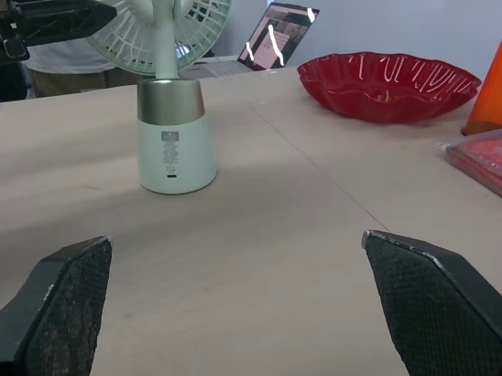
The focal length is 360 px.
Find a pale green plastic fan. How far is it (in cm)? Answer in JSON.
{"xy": [128, 40], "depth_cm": 30.2}
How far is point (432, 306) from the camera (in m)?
0.072
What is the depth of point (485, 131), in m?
0.427
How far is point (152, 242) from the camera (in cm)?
29.3
